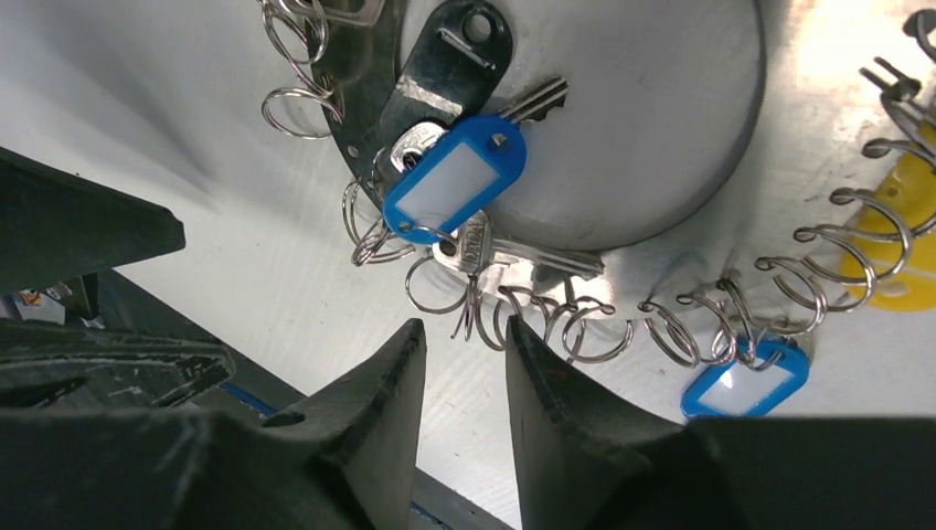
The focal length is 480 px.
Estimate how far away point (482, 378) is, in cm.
20.0
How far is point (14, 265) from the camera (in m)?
0.153
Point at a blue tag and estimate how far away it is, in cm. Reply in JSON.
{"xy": [469, 168], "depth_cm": 12.6}
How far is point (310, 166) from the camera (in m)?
0.161
